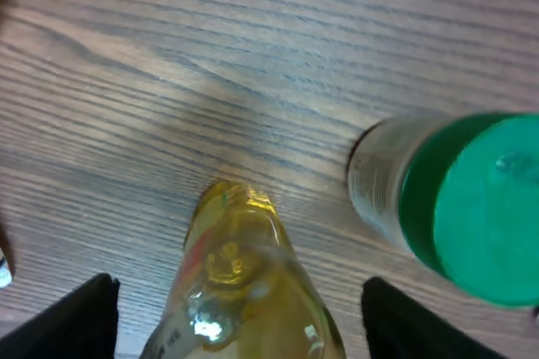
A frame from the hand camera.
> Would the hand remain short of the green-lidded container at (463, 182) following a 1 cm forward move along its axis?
yes
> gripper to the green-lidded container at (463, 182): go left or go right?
right
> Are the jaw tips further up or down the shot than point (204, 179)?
down
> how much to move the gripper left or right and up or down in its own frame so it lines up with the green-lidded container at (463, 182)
6.8 cm right, 2.5 cm up
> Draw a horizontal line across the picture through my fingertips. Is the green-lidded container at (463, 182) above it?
yes
